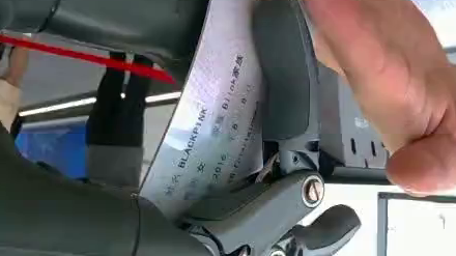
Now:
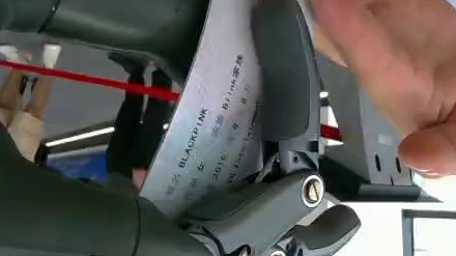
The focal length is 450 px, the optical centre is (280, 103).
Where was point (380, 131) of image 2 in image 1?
[357, 115]
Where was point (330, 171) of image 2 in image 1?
hidden
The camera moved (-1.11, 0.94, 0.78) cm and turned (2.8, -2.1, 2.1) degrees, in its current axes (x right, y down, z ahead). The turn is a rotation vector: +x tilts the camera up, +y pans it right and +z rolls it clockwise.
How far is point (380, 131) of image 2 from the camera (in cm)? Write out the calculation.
Same point in image 1: (357, 115)
Lens distortion: small
Without the rotation = (357, 115) rotated by (-2.8, 2.1, -2.1) degrees = (375, 134)
Parallax in x = 375 − 380 = -5 px, too small to triangulate
Depth ≈ 130.6 cm
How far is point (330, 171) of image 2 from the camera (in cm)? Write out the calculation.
Same point in image 1: hidden, so can't triangulate
Depth ≈ 125.2 cm
